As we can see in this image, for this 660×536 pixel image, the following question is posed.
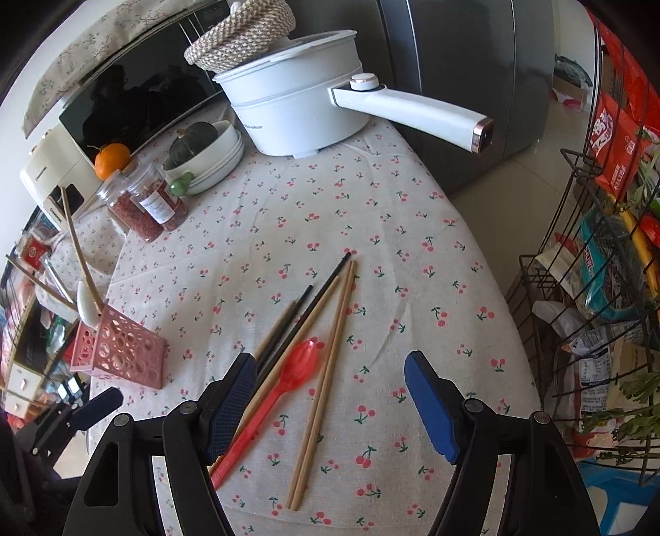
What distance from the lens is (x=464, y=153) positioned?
513mm

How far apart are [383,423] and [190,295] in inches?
10.36

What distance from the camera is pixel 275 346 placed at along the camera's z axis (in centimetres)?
22.4

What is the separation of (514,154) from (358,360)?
983 millimetres

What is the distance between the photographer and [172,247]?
343 millimetres

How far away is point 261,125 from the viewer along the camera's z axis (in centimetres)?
30.5

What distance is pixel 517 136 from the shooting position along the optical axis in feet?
1.824

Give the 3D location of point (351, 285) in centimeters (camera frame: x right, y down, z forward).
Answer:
(1.8, -0.5, 23.3)

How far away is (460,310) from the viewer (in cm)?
19.3

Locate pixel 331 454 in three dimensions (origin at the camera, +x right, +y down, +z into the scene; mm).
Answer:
(0, 126, 167)

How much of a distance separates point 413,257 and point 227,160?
0.342m

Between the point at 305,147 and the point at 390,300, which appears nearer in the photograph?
the point at 390,300

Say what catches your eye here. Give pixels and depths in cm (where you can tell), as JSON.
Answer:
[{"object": "squash", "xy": [191, 142], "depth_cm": 33.0}, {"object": "bowl", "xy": [220, 156], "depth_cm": 34.9}, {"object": "orange", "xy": [112, 160]}]

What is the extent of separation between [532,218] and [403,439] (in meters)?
0.734

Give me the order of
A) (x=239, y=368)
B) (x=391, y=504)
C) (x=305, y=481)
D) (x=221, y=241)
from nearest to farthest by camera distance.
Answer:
(x=239, y=368) → (x=391, y=504) → (x=305, y=481) → (x=221, y=241)

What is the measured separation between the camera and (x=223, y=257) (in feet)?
0.983

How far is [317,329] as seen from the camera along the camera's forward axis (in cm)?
22.3

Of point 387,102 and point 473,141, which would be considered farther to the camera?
point 387,102
